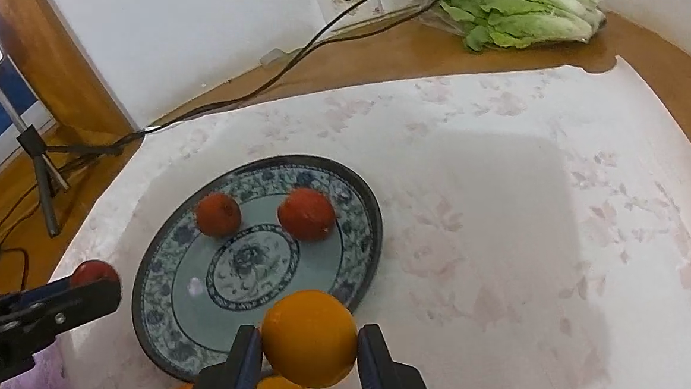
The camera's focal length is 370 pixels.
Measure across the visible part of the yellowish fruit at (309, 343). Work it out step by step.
Real size ≈ 3.3 cm
Endpoints: (309, 290), (309, 387)
Size in pixels = 387 - 290 = 97 px
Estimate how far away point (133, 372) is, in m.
0.22
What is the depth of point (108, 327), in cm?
25.3
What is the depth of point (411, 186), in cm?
23.9
